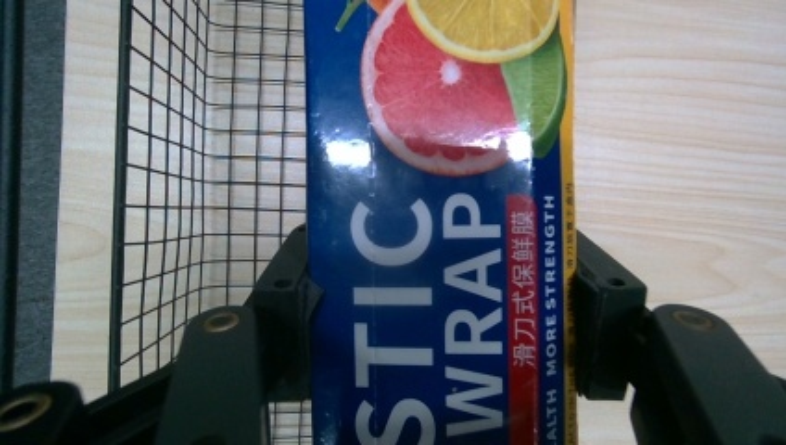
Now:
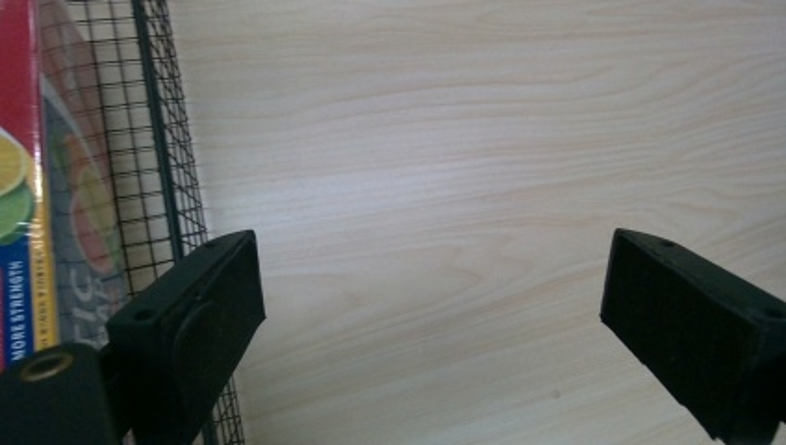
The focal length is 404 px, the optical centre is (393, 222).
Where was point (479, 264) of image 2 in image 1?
[736, 273]
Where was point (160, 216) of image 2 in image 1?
hidden
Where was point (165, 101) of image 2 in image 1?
hidden
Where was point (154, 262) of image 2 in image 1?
hidden
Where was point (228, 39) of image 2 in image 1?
out of view
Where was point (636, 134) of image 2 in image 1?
out of view
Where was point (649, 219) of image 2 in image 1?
out of view
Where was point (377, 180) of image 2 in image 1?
[658, 156]
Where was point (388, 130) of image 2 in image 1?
[683, 104]
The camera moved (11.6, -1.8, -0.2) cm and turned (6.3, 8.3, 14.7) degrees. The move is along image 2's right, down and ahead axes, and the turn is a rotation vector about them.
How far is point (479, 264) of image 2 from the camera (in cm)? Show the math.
In image 1: (736, 273)
Lens distortion: small
Corrected for the turn = (736, 273) rotated by (-6.3, -8.3, -14.7) degrees = (655, 237)
Disparity in x = 655 - 479 = 176 px
Pixels from centre = 655 - 393 = 262 px
Depth = (focal length · move right - pixels from centre · move ahead) / disparity = (404 · 11.6 - 262 · (-0.2)) / 176 = (4686.4 - (-52.4)) / 176 = 4738.8 / 176 = 26.9 cm
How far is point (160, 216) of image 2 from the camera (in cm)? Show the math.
In image 1: hidden, so can't triangulate
Depth by eye ≈ 22.2 cm
